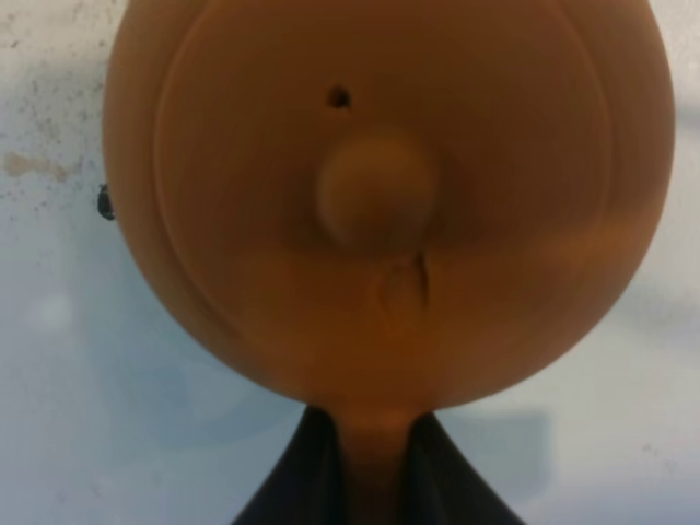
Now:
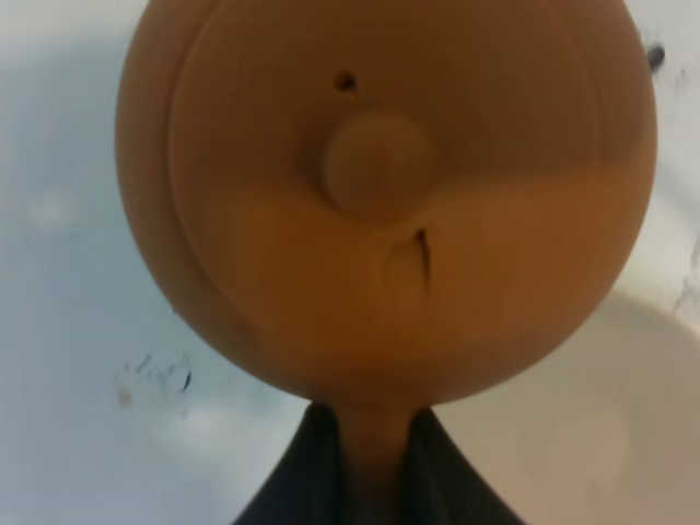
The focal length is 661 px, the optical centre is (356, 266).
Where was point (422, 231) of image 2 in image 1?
moved
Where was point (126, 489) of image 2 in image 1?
out of view
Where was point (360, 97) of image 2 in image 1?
moved
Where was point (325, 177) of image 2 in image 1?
moved
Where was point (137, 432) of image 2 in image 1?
out of view
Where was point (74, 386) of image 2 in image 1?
out of view
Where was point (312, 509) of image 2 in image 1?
on the gripper
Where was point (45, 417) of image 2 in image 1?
out of view
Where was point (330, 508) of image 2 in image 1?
on the gripper
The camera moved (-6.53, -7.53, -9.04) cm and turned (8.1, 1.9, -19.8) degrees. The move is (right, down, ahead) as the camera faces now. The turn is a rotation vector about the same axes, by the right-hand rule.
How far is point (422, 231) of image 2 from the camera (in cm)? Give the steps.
In image 1: it moved, so can't triangulate
Depth ≈ 8.6 cm
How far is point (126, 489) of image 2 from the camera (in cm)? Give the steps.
In image 1: out of view, so can't triangulate
Depth ≈ 25.6 cm
